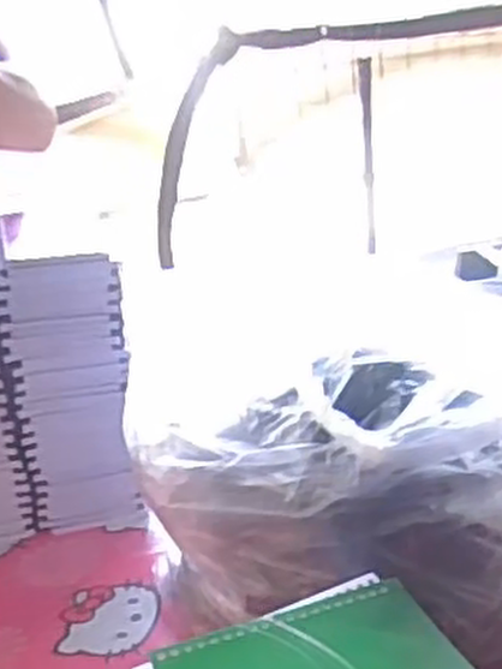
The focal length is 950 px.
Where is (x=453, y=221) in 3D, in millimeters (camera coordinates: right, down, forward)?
(423, -228, 2018)

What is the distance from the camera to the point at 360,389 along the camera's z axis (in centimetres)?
55.7

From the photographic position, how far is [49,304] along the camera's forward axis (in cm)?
75.3

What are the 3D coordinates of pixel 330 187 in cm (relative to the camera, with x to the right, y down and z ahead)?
(16.2, -28.0, 195.5)

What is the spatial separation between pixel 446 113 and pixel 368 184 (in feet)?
0.678

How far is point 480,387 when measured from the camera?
56.7 centimetres

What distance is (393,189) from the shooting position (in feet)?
6.477

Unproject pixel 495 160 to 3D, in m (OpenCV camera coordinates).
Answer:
(0.505, -0.350, 2.011)

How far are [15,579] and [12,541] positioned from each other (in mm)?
46

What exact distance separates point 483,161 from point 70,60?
836mm

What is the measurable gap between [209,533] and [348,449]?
0.115 meters

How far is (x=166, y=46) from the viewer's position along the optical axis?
5.691 ft

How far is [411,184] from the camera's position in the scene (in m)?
1.983

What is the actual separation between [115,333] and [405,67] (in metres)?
1.318

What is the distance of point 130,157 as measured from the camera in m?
1.774

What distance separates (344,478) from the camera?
20.96 inches

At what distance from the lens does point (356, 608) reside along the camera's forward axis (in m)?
0.443

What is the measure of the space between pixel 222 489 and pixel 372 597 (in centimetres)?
15.1
